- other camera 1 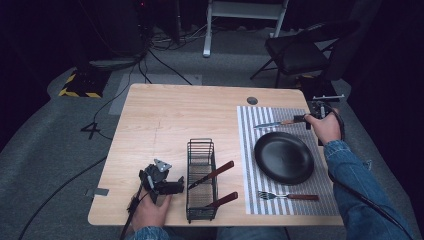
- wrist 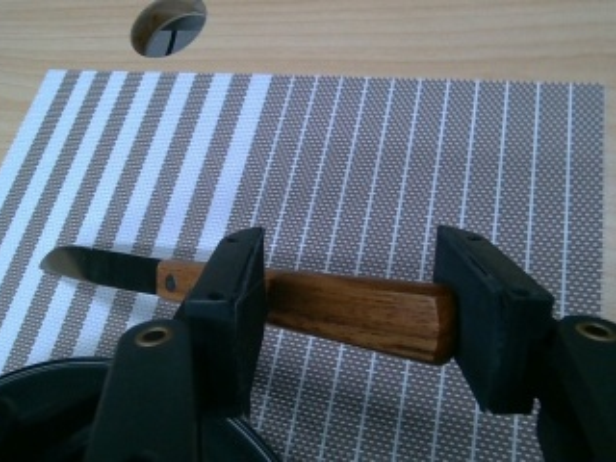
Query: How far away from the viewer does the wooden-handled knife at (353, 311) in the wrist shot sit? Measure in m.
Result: 0.094 metres
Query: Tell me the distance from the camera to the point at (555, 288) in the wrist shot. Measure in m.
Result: 0.153 metres
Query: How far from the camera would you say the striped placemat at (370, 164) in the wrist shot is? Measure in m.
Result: 0.188 metres
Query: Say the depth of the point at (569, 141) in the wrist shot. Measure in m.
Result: 0.170 metres
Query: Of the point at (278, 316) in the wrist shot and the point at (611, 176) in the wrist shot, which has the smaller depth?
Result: the point at (278, 316) in the wrist shot
